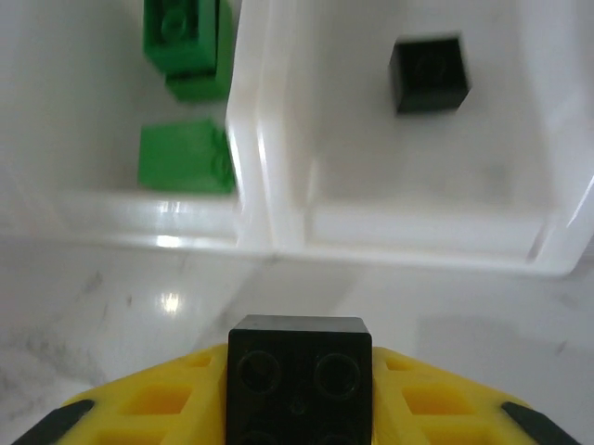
Operator: 20 cm — is the black brick at (300, 362) closer than that to the camera?
Robot: yes
Operator: 9 cm — is the spot at pixel (80, 244) closer than that to the camera?
Robot: no
Operator: 5 cm — is the spot at pixel (315, 356) closer than that to the camera?
Robot: no
Operator: 40 cm — is the containers at (269, 222) closer than that to the camera?
Robot: yes
Operator: 8 cm — is the lone boxed brick at (428, 72) closer than that to the camera?
Robot: no
